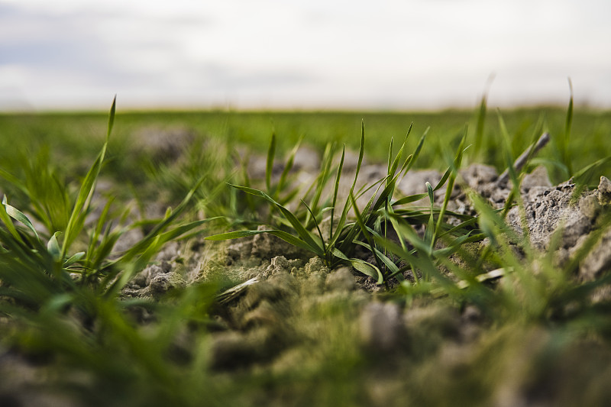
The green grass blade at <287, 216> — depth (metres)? 0.403 m
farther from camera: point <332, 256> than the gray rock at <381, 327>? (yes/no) yes
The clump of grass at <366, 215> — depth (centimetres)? 42.8 cm
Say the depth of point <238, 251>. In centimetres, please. 45.3 cm
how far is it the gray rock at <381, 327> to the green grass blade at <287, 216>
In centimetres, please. 14.5 cm
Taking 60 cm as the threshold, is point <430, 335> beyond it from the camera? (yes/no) no
